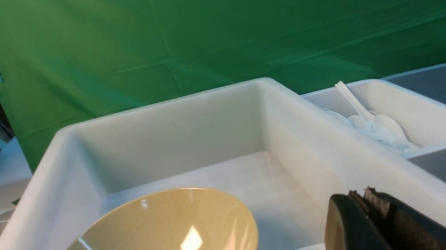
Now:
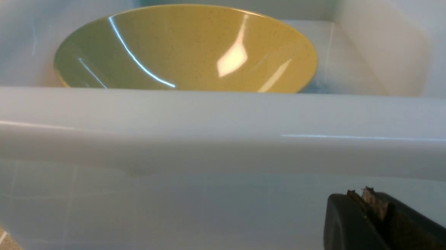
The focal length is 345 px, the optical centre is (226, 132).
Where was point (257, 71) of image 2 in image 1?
[215, 238]
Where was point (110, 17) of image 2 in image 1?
[80, 238]
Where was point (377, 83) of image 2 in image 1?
[315, 204]
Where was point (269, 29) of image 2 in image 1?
[213, 200]
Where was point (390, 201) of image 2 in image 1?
on the gripper
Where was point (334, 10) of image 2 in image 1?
[263, 141]
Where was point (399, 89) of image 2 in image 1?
hidden
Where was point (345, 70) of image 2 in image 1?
[286, 199]
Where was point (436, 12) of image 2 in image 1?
[331, 151]
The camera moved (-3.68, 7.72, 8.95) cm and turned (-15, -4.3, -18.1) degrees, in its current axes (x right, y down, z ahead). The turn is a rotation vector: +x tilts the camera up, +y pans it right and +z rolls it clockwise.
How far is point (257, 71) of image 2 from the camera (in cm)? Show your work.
Match in image 1: (215, 238)
Lens distortion: small
Without the rotation = (215, 238) rotated by (15, 4.3, 18.1) degrees = (223, 142)
Parallax in y = 142 - 71 = 71 px
Pixels from centre = 142 - 132 = 10 px
Depth = (focal length * move down - pixels from centre * move ahead) / parallax = (345 * 7.72 - 10 * 8.95) / 71 = (2663.4 - 89.5) / 71 = 2573.9 / 71 = 36.3 cm
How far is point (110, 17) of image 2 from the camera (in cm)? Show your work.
Match in image 1: (80, 238)
Lens distortion: small
Without the rotation = (80, 238) rotated by (15, 4.3, 18.1) degrees = (103, 101)
Parallax in y = 101 - 17 = 84 px
Pixels from centre = 101 - 132 = -31 px
Depth = (focal length * move down - pixels from centre * move ahead) / parallax = (345 * 7.72 - (-31) * 8.95) / 84 = (2663.4 - (-277.45)) / 84 = 2940.85 / 84 = 35.0 cm
